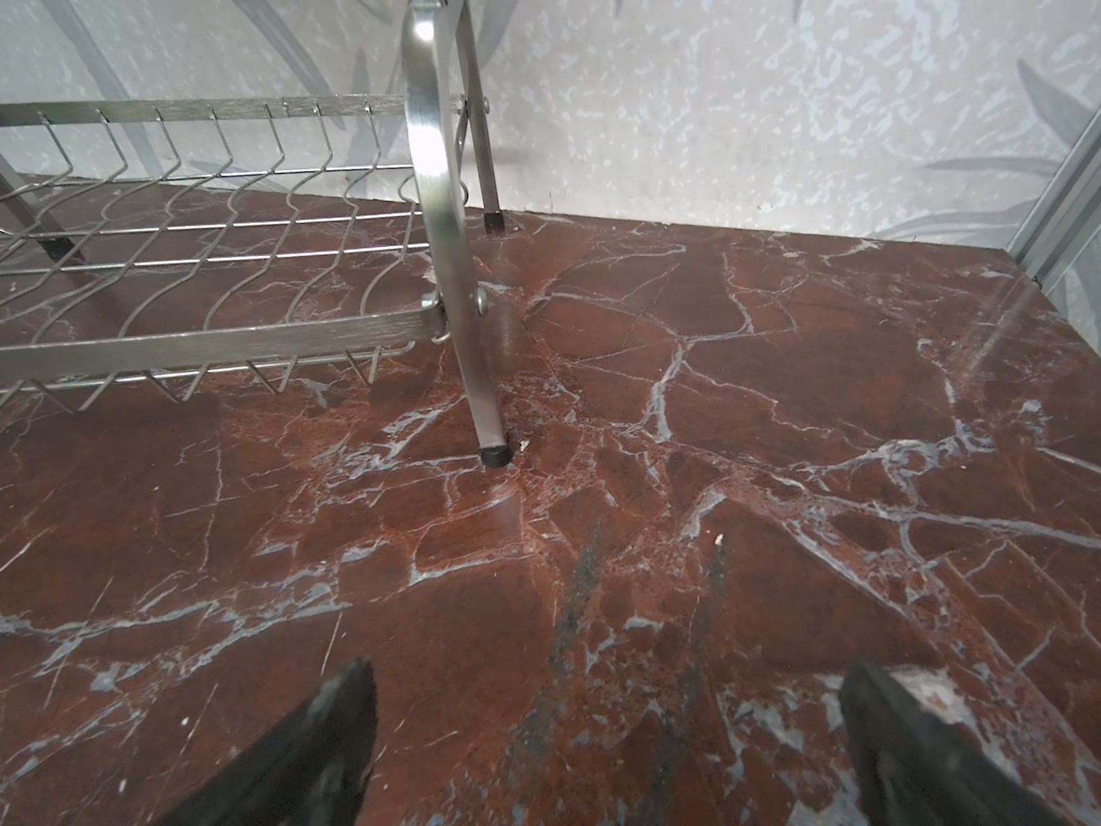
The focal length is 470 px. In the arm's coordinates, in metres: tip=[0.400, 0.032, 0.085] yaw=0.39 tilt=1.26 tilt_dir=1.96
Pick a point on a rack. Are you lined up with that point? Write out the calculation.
Rack: pixel (196, 270)
Where the gripper would land, going straight down: (593, 768)
Gap right in the image ≈ -0.281 m
Gap up in the image ≈ 0.270 m
Image right, in the arm's axes = (cos(yaw), sin(yaw)) = (cos(0.39), sin(0.39)) = (0.925, 0.380)
Image up, in the arm's axes = (-sin(yaw), cos(yaw)) = (-0.380, 0.925)
Move = gap right * image right + gap up * image up = -0.281 * (0.925, 0.380) + 0.270 * (-0.380, 0.925) = (-0.363, 0.143) m
Goal = tip + move = (0.400, 0.032) + (-0.363, 0.143) = (0.037, 0.175) m
Length of the move = sqrt((-0.363)^2 + 0.143^2) = 0.390 m
Lined up (within 0.02 m)? 0.390 >= 0.02, so no
